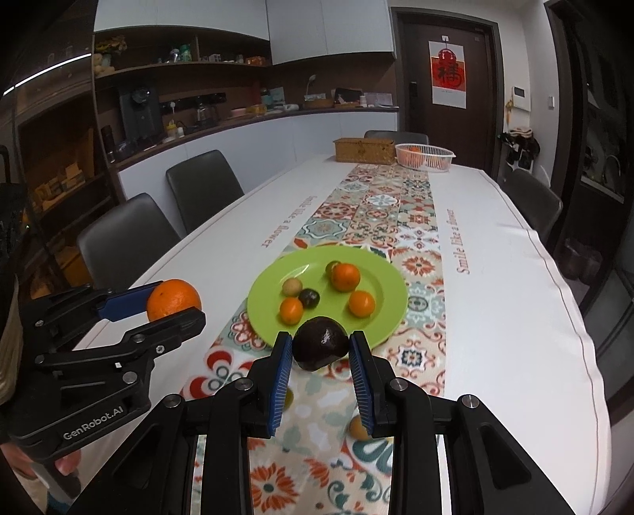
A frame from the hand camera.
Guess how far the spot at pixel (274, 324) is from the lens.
The camera is 29.8 centimetres from the spot at pixel (274, 324).
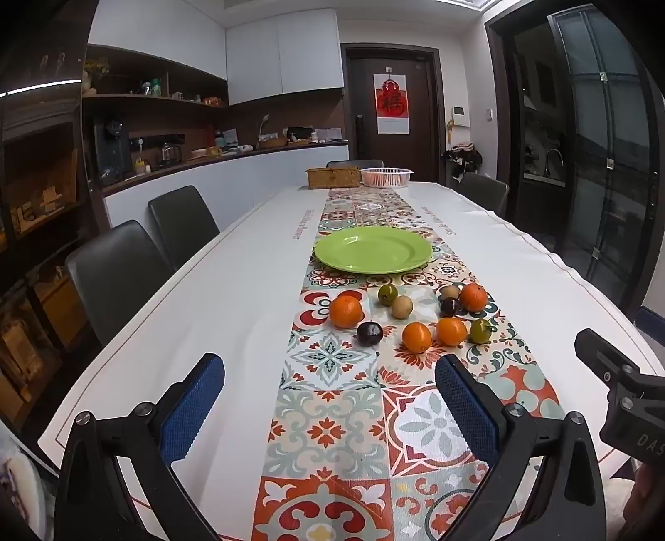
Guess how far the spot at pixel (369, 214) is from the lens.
The camera is 72.7 centimetres from the spot at pixel (369, 214).
